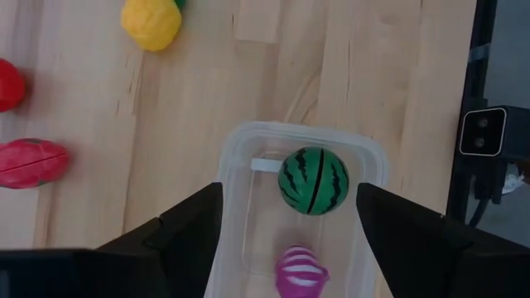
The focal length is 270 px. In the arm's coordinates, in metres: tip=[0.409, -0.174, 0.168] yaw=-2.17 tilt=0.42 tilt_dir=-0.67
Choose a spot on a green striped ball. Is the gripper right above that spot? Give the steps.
Green striped ball: at (312, 180)
Where the gripper would land: (272, 182)
Gap right in the picture ≈ 0.029 m
Gap up in the picture ≈ 0.004 m
Picture right, in the arm's axes = (cos(yaw), sin(yaw)) = (cos(-2.17), sin(-2.17)) = (-0.564, -0.826)
Picture up, in the arm's axes = (-sin(yaw), cos(yaw)) = (0.826, -0.564)
Move = gap right * picture right + gap up * picture up = 0.029 * (-0.564, -0.826) + 0.004 * (0.826, -0.564) = (-0.013, -0.026) m
New position = tip + move = (0.409, -0.174) + (-0.013, -0.026) = (0.396, -0.200) m
Distance to move = sqrt((-0.013)^2 + (-0.026)^2) = 0.029 m
Lined up (within 0.02 m)? 0.029 >= 0.02, so no
